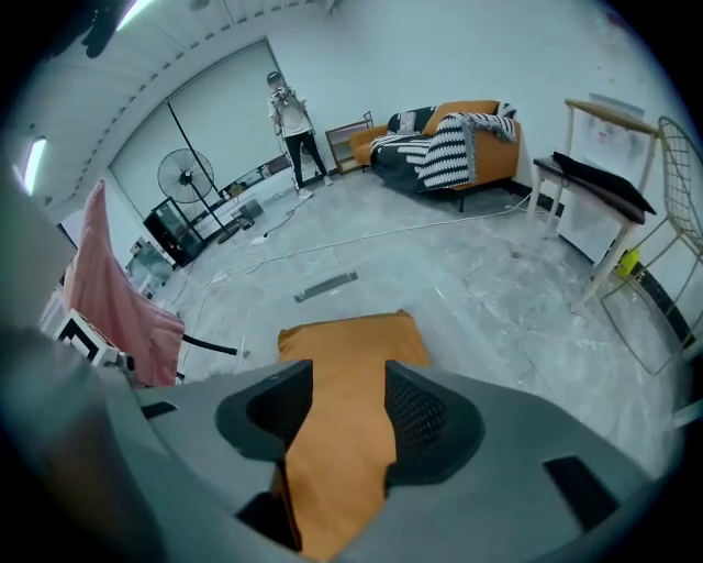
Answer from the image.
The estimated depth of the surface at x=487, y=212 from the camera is 0.80 metres.
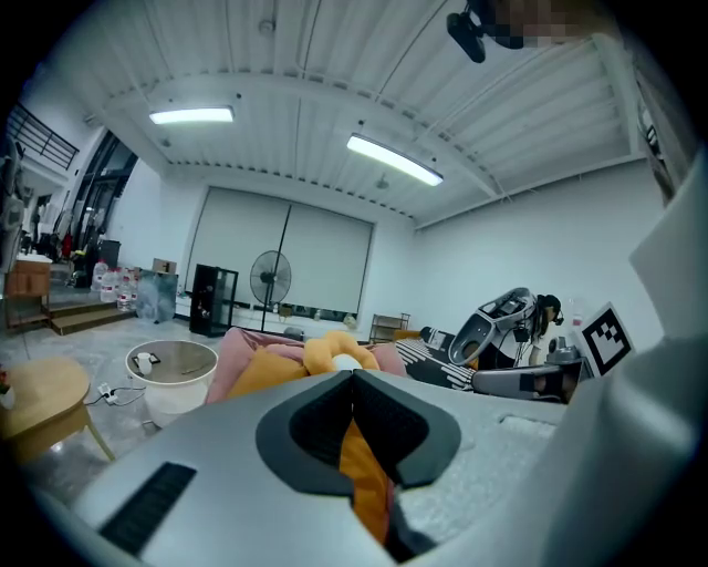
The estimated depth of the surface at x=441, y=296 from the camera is 2.80 metres.
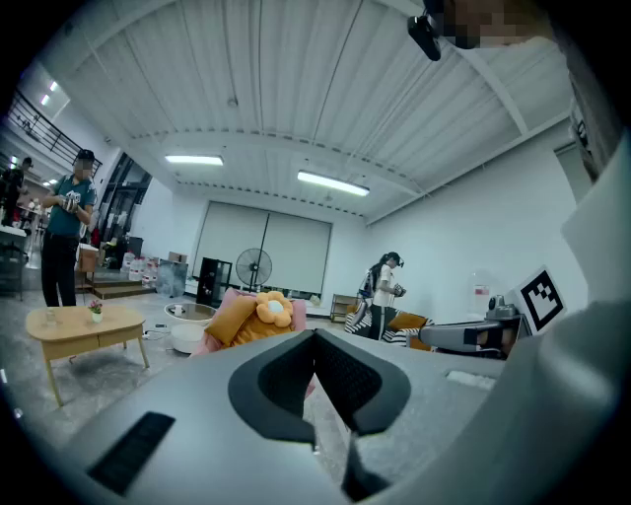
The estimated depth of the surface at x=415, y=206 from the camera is 2.58 metres.
